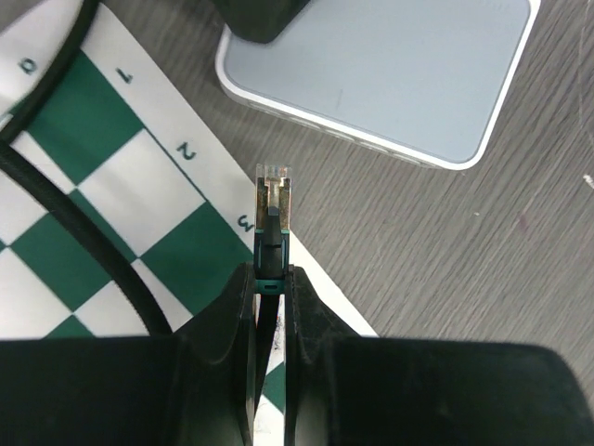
The actual distance between the point at 327,267 and the point at 403,37 is close to 94 mm.
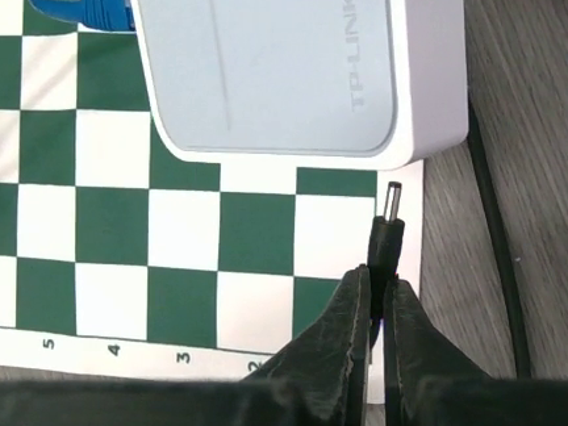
The actual distance between the point at 363,346 and the point at 470,151 is close to 162 mm.
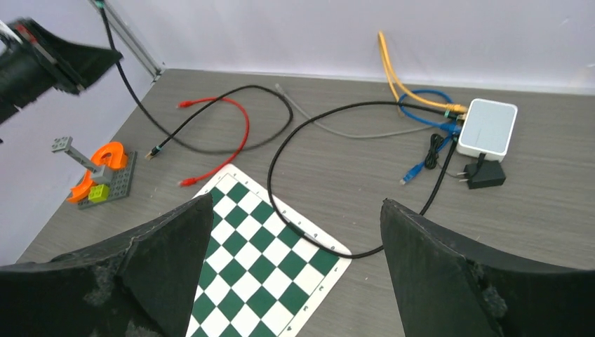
The actual distance between the point at 261,298 and the point at 194,73 is close to 664 mm.
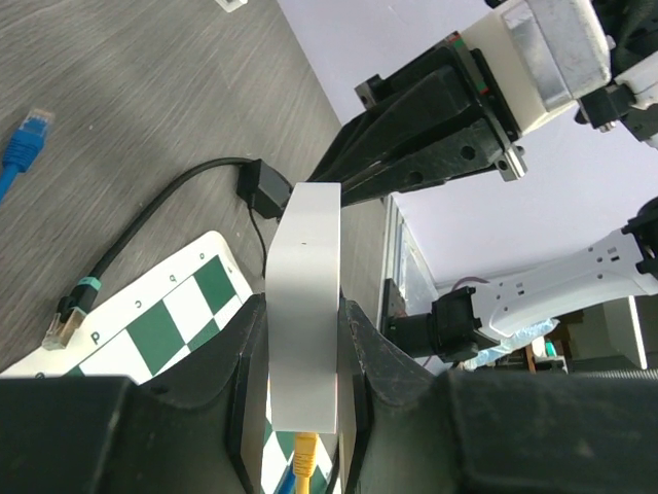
The actual distance between the point at 432,119 and the point at 463,325 is close to 420 mm.
